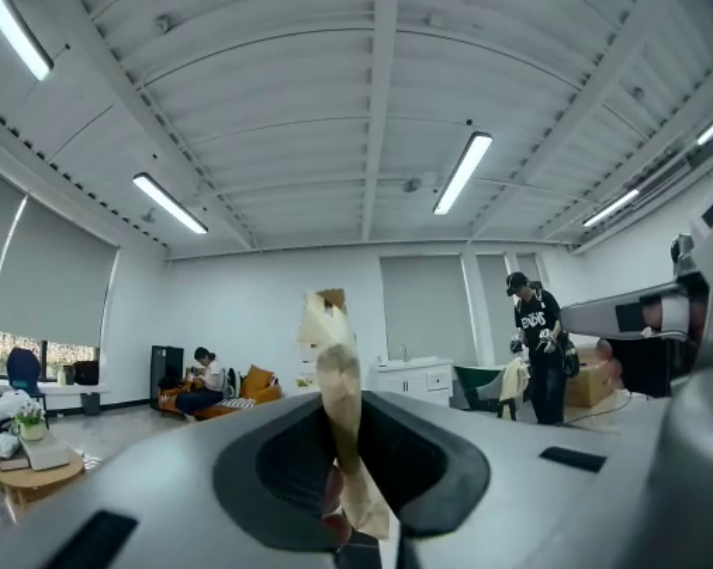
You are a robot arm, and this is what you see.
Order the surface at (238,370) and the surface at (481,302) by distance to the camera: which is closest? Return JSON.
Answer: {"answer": "surface at (238,370)"}
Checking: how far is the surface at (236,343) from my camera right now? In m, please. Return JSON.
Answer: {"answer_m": 2.89}
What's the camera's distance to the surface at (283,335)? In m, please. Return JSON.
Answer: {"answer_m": 2.97}
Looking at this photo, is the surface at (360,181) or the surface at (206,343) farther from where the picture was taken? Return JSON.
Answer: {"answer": "surface at (206,343)"}
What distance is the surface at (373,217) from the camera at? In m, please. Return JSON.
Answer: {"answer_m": 2.95}
